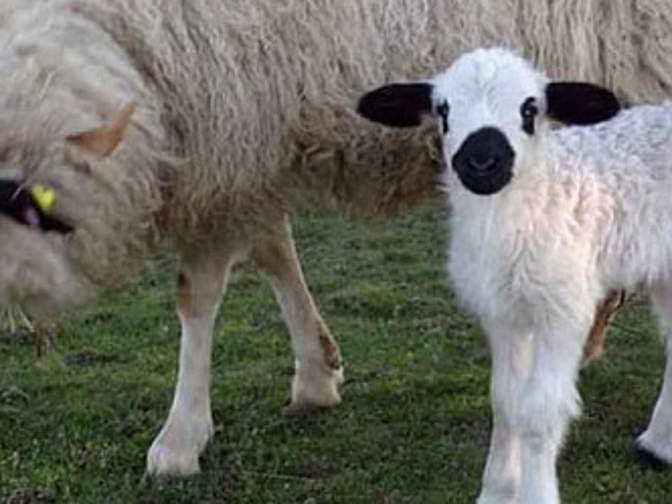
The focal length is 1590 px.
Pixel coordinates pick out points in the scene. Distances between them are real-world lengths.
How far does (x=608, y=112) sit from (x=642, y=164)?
25cm

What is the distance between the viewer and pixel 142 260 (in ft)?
13.4

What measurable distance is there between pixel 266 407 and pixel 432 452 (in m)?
0.62

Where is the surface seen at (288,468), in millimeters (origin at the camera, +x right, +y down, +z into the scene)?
(-123, 561, 4185)

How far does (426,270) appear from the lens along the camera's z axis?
578cm

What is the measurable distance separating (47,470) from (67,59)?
1.14m

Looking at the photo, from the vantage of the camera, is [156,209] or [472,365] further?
[472,365]

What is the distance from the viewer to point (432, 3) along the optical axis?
408cm

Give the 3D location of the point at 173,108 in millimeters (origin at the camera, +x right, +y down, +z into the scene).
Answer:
(-399, -352, 3902)

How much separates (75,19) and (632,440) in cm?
180

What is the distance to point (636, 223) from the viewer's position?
3660mm

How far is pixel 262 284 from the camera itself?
587 centimetres

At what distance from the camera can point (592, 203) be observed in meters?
3.58

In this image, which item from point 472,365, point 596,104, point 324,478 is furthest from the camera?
point 472,365

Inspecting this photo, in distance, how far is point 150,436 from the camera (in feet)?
14.6

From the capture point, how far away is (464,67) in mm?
3465

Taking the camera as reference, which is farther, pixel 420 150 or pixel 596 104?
pixel 420 150

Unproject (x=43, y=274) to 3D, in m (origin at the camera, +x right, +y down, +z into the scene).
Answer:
(-0.67, 0.05, 3.69)

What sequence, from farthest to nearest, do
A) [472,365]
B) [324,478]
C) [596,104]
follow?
[472,365] > [324,478] > [596,104]

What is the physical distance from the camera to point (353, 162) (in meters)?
4.13

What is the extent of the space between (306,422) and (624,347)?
3.65ft

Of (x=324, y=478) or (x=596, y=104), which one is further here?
(x=324, y=478)

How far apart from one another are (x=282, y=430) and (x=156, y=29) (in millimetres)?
1233
